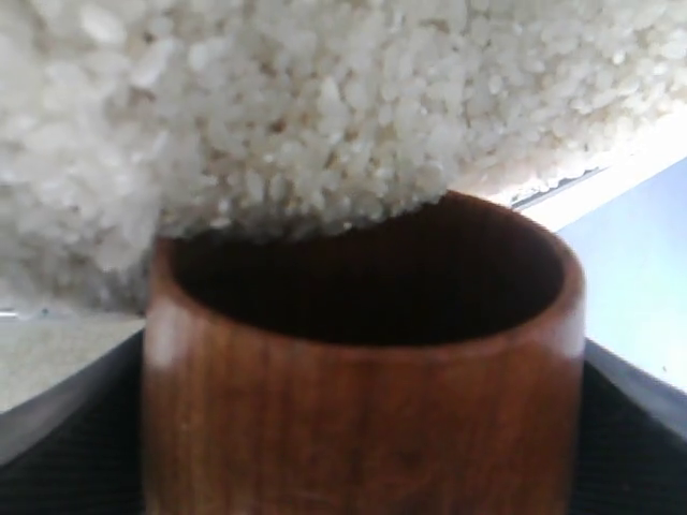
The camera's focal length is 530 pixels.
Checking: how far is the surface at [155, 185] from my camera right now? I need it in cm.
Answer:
8.1cm, roughly.
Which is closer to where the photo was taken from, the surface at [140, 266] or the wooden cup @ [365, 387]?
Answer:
The wooden cup @ [365, 387] is nearer.
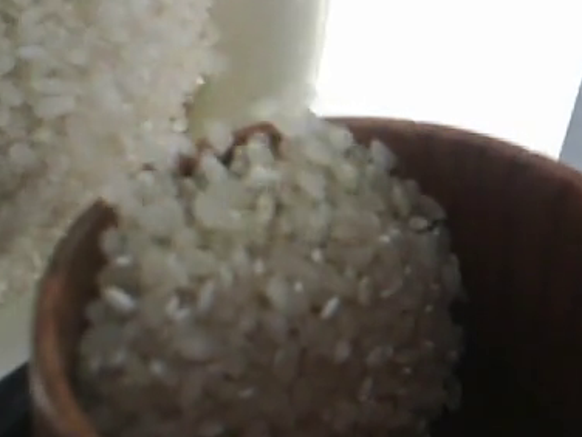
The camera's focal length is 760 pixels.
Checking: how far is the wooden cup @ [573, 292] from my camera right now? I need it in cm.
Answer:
10.3cm, roughly.
